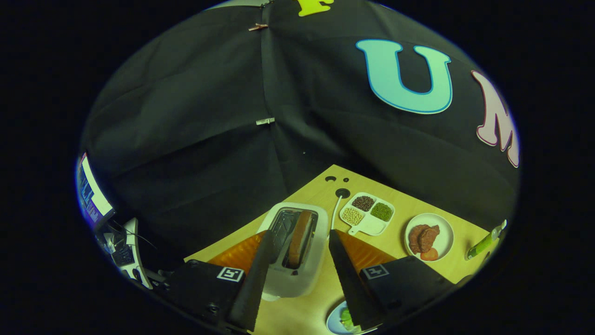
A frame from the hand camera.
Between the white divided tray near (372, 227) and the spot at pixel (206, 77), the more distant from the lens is the spot at pixel (206, 77).
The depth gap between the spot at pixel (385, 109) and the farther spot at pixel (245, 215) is 432 millimetres.
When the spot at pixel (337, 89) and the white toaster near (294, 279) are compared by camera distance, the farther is the spot at pixel (337, 89).
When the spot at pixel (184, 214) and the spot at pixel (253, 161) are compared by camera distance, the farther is the spot at pixel (253, 161).
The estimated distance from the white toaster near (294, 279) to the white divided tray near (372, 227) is 309 millimetres.
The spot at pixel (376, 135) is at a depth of 523 millimetres.
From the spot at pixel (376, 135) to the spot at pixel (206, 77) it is 813 millimetres.
